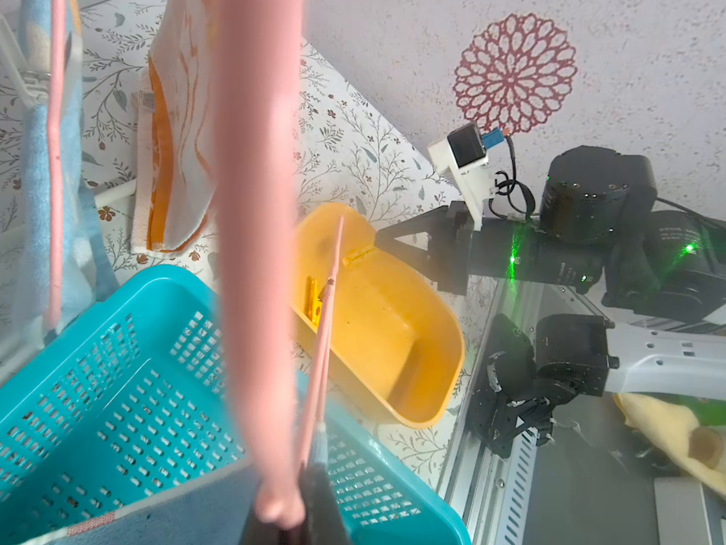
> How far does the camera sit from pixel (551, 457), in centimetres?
59.3 cm.
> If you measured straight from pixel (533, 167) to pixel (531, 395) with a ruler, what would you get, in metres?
0.382 m.
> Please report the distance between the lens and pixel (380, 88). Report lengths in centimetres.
74.0 cm.
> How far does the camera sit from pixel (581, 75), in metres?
0.621 m.
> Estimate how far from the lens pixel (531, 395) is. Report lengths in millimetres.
532 mm.
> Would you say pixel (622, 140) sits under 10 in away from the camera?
No.
